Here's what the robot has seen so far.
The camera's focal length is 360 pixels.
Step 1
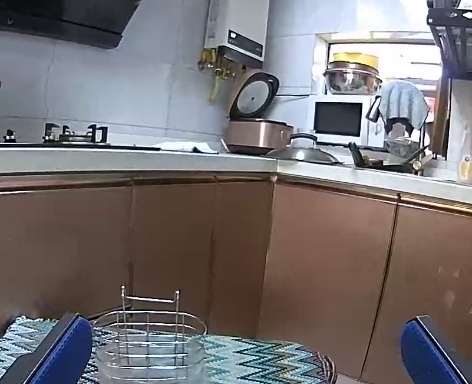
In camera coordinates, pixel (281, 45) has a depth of one hundred eighty-eight centimetres.
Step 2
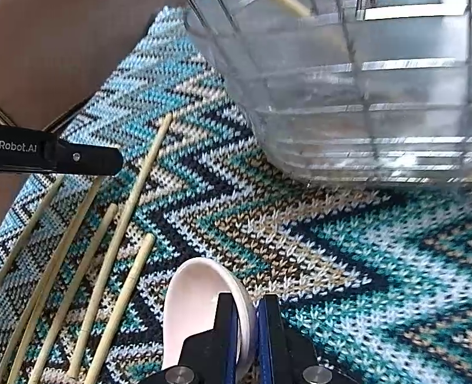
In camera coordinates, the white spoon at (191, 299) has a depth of fourteen centimetres.
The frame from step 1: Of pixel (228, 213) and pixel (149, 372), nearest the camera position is pixel (149, 372).
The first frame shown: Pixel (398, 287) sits one hundred two centimetres from the camera.
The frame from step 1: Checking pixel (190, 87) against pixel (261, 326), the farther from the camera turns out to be pixel (190, 87).
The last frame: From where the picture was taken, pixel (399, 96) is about eleven centimetres away.
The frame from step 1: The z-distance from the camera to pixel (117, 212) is seventy-nine centimetres.
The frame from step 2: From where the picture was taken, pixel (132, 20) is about forty-one centimetres away.
